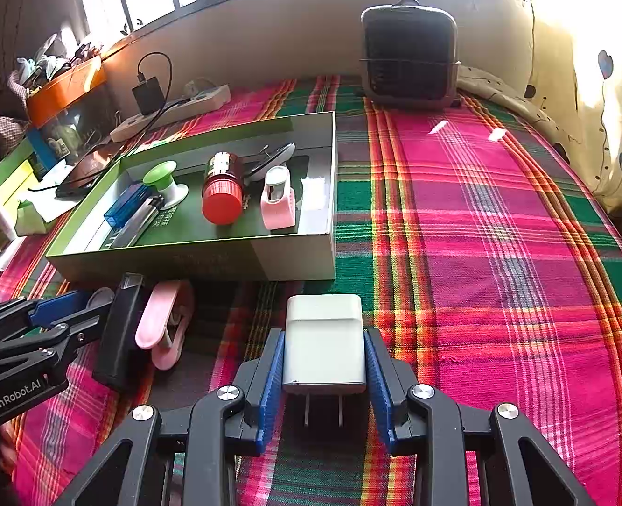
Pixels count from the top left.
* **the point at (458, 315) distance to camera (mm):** 127
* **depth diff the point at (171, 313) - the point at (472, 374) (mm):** 31
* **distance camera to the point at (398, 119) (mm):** 285
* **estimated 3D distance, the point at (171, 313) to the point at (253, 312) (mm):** 45
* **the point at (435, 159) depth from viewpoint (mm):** 222
